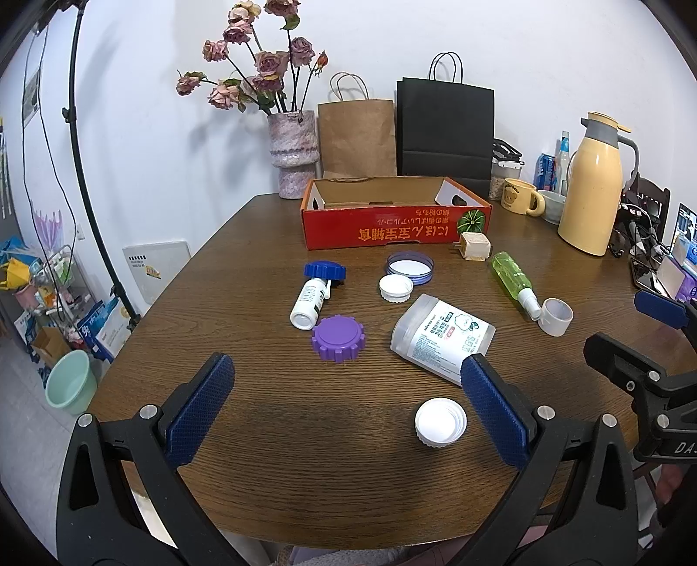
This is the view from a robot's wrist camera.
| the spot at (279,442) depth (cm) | 17.8 |
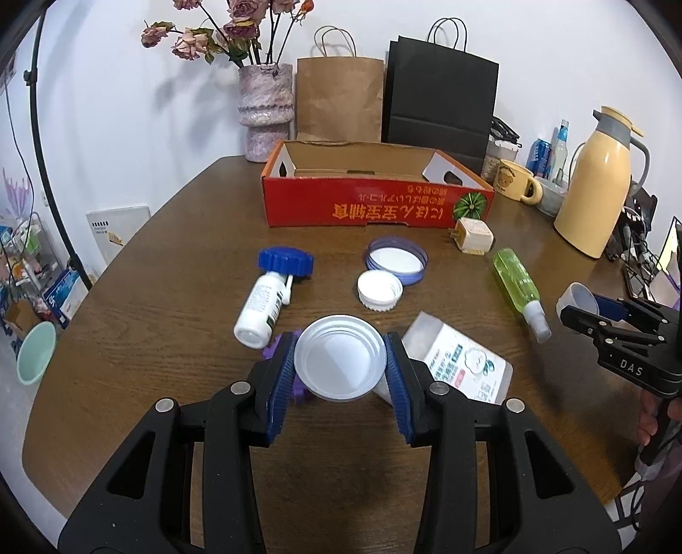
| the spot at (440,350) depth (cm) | 15.3 |
